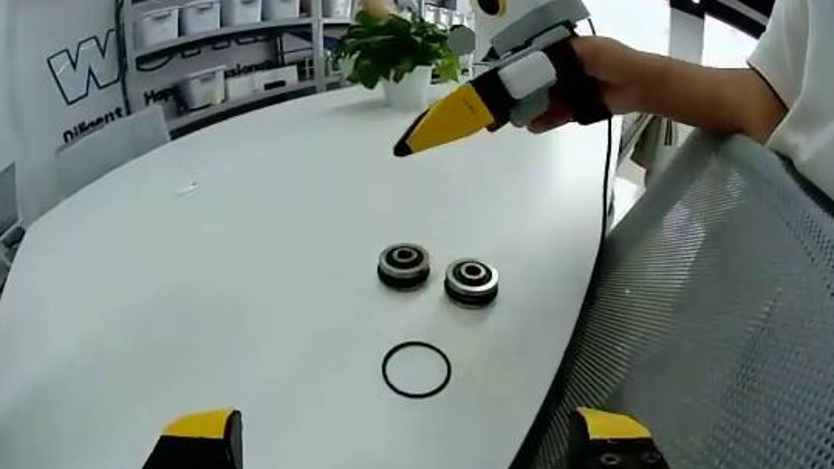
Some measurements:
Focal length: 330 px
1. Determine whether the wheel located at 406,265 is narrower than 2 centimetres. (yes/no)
No.
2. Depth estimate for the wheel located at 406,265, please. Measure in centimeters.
Maybe 26.2 centimetres.
